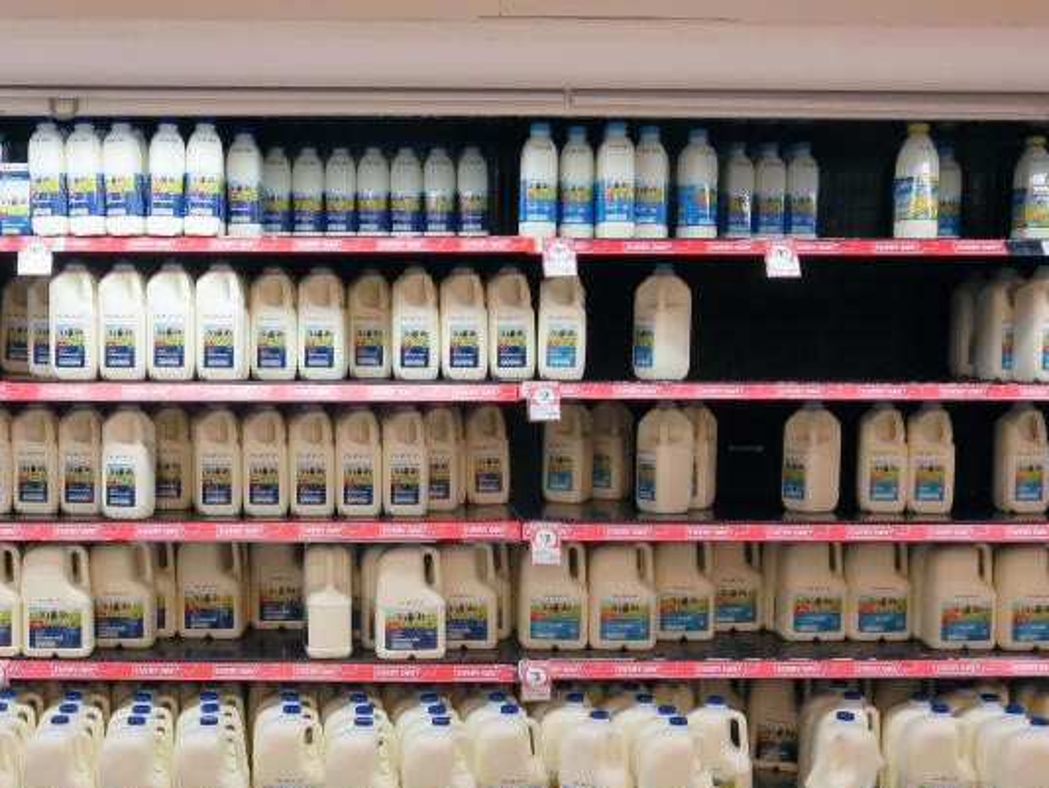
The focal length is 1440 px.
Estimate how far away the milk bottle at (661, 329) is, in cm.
343.9
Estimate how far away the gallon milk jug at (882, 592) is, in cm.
359.4
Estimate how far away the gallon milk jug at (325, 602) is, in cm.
342.8
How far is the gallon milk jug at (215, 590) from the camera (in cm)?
359.0
